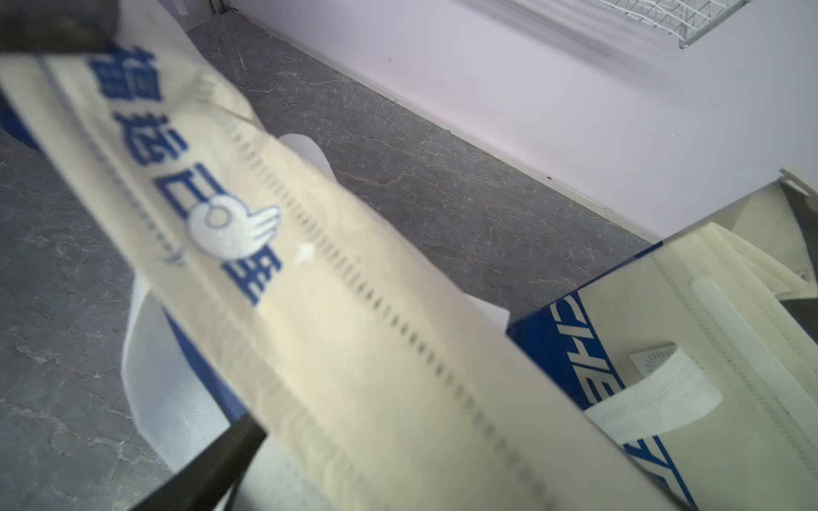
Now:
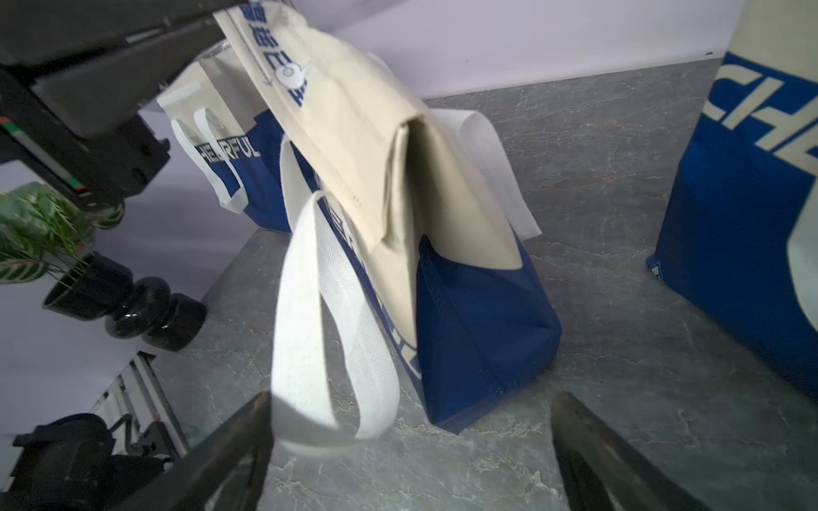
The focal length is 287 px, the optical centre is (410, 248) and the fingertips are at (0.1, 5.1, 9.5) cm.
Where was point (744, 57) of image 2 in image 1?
[584, 308]
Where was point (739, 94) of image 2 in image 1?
[572, 321]
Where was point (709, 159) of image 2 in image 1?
[542, 335]
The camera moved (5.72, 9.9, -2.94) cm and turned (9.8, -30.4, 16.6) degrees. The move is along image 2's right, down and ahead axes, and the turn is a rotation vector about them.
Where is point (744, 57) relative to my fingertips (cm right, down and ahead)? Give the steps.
Match in image 1: (584, 308)
Lens distortion: small
Without the rotation = (584, 308) rotated by (-9.8, 30.4, -16.6) degrees = (1005, 300)
Disparity in x = 1005 - 744 = 261 px
Pixels from centre = 1005 - 410 = 595 px
Depth = (focal length * move right - pixels from centre * move ahead) / disparity = (287 * 5.72 - 595 * (-2.94)) / 261 = (1641.64 - (-1749.3)) / 261 = 3390.94 / 261 = 13.0 cm
Right of the camera ≈ 15.2 cm
Down from the camera ≈ -8.1 cm
Offset = (right, down, depth) - fingertips = (15.2, -8.1, 13.0) - (0.1, 5.1, 9.5) = (15.1, -13.2, 3.5) cm
Between the fingers? no
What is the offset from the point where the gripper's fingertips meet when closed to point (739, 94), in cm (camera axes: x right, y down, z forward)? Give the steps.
Match in image 1: (572, 321)
Lens distortion: small
Without the rotation = (572, 321) rotated by (-9.8, 30.4, -16.6) degrees = (982, 329)
Disparity in x = 982 - 739 = 243 px
Pixels from centre = 982 - 410 = 572 px
Depth = (focal length * move right - pixels from centre * move ahead) / disparity = (287 * 5.72 - 572 * (-2.94)) / 243 = (1641.64 - (-1681.68)) / 243 = 3323.32 / 243 = 13.7 cm
Right of the camera ≈ 15.8 cm
Down from the camera ≈ -6.9 cm
Offset = (right, down, depth) - fingertips = (15.8, -6.9, 13.7) - (0.1, 5.1, 9.5) = (15.7, -12.0, 4.2) cm
Between the fingers? no
